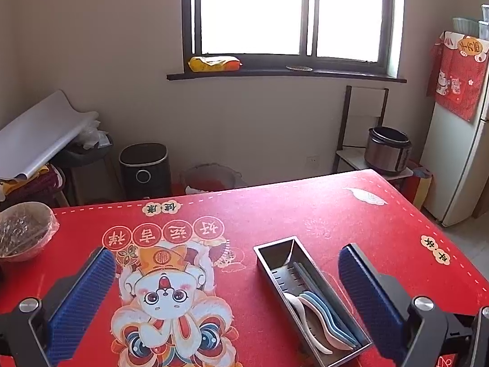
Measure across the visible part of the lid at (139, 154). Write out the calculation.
Real size ≈ 23.3 cm
Edge pixels: (119, 156), (167, 153)
Size in the image = √((167 − 119)² + (156 − 153)²) = 48 px
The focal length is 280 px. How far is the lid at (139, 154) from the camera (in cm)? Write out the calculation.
Distance = focal length × real size / size in the image = 280 × 23.3 / 48 = 135.9 cm
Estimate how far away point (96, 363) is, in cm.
33.1
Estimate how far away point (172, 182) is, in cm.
150.7
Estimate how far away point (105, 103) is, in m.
1.254
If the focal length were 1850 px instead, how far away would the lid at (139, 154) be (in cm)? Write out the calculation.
Distance = focal length × real size / size in the image = 1850 × 23.3 / 48 = 898.0 cm
